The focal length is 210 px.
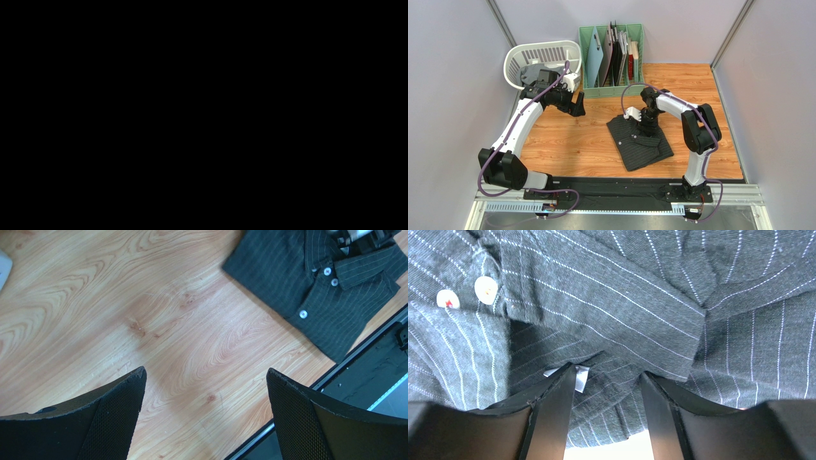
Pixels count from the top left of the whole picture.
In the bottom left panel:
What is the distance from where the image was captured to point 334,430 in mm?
70

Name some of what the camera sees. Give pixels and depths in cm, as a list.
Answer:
- shirt (306, 282): 34.8 cm

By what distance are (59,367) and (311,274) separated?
41.7 centimetres

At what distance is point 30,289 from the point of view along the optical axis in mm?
271

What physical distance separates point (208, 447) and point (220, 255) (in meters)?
0.332

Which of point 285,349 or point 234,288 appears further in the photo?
point 285,349

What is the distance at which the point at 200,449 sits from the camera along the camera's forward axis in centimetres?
37.2

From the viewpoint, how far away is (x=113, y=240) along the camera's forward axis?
0.938ft

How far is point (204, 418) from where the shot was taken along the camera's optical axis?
1.194 feet

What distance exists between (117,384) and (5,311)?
10.95 inches

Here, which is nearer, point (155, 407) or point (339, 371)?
point (155, 407)

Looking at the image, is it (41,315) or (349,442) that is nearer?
(349,442)

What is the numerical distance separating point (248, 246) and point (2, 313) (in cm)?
35.3

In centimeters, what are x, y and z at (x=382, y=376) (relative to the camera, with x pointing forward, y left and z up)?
(44.9, -38.5, -6.6)

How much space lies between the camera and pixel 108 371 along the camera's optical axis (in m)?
0.312

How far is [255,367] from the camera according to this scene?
0.373 metres

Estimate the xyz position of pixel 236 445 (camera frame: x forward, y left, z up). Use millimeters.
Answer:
(389, -56, -186)

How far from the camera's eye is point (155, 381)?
0.332m
